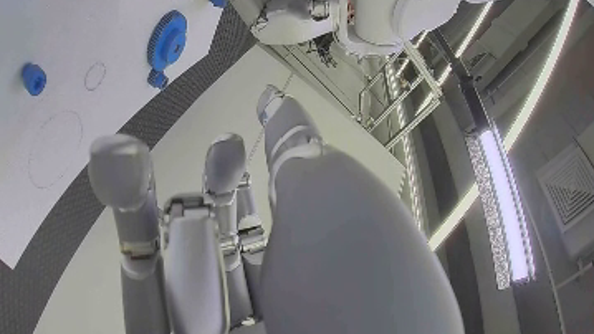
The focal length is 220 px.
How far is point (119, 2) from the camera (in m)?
0.13
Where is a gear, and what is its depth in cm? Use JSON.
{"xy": [167, 43], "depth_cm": 21.7}
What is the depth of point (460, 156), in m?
2.19
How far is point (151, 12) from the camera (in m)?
0.17
